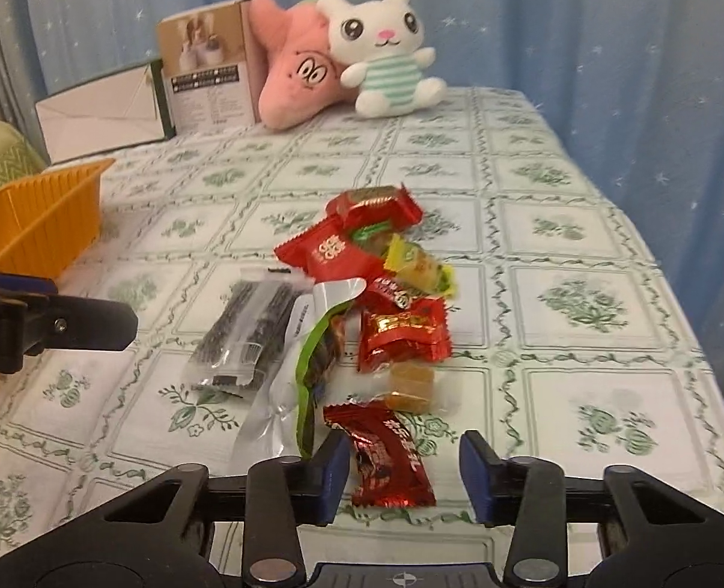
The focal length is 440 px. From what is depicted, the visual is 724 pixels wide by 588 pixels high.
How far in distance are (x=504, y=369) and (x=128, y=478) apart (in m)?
0.20

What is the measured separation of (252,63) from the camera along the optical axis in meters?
0.55

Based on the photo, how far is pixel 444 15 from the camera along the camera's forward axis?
0.62m

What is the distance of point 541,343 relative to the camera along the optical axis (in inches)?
8.81

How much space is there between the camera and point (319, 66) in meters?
0.54

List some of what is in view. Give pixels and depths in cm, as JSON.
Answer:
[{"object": "red candy", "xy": [387, 459], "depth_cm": 16.9}]

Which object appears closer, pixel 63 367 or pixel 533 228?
pixel 63 367

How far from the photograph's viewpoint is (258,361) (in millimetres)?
214

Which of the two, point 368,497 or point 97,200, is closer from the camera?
point 368,497

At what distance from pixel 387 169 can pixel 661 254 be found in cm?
64.0

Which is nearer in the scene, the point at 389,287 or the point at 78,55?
the point at 389,287

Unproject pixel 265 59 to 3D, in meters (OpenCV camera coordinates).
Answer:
(-0.142, -0.335, 0.571)

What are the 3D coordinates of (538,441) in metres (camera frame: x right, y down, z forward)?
(0.076, 0.064, 0.178)

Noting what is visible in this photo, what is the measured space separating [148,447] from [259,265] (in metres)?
0.15

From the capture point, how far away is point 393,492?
16.3 cm

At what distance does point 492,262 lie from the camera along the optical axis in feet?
0.93

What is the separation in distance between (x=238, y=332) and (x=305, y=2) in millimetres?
538

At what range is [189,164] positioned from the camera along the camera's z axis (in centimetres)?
49.1
